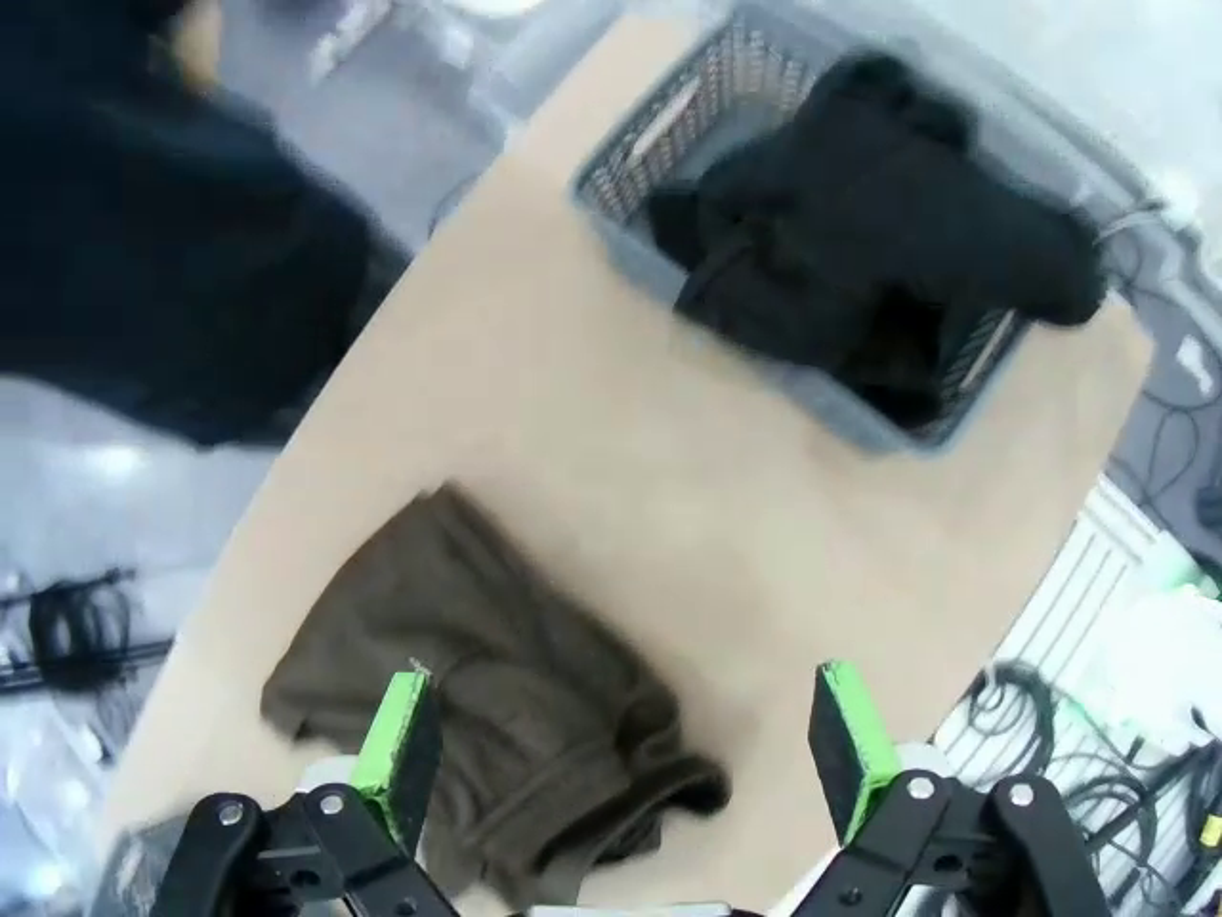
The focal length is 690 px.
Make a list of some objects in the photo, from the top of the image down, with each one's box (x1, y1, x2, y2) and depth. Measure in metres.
gray plastic basket: [575, 0, 1027, 453]; 0.509 m
black garment: [0, 0, 370, 445]; 0.437 m
black garment: [647, 55, 1104, 426]; 0.338 m
dark brown folded garment: [262, 485, 729, 907]; 0.461 m
coiled black cable: [0, 567, 172, 695]; 1.586 m
coiled black cable: [966, 663, 1056, 779]; 0.612 m
coiled black cable: [1064, 772, 1159, 909]; 0.585 m

